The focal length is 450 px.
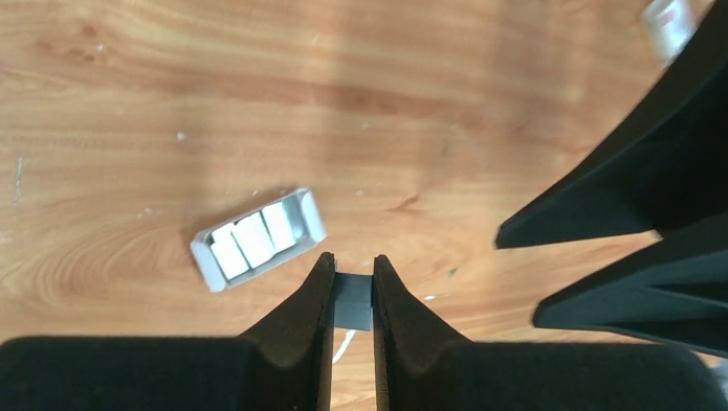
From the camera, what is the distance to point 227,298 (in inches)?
9.72

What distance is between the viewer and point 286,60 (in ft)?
0.793

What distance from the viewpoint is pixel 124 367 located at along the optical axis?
3.3cm

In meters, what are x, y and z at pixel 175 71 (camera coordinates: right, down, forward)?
(-0.091, -0.065, 0.216)

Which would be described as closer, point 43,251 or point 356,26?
point 43,251

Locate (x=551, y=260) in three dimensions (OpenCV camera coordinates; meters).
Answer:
(0.156, 0.046, 0.378)

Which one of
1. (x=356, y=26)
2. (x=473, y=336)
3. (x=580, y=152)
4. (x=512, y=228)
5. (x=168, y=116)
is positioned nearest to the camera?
(x=512, y=228)

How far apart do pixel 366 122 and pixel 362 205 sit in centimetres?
5.0

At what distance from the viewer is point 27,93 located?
0.189 metres

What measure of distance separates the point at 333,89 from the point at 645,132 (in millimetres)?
156

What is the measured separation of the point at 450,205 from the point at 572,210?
0.423 feet

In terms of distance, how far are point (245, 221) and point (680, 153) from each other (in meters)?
0.196

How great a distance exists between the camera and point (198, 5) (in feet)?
0.709

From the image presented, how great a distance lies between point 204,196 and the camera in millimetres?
232

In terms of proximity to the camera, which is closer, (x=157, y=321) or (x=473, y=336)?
(x=157, y=321)

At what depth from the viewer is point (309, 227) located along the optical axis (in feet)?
0.808

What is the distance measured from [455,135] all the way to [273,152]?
127 millimetres

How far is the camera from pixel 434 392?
3.7cm

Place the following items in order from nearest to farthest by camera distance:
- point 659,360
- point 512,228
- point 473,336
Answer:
point 659,360 < point 512,228 < point 473,336

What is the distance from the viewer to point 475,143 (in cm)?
31.6

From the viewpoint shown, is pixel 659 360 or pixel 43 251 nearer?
pixel 659 360

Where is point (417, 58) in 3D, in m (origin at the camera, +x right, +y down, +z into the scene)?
(0.033, -0.092, 0.282)

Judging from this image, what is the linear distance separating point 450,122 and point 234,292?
0.174 m
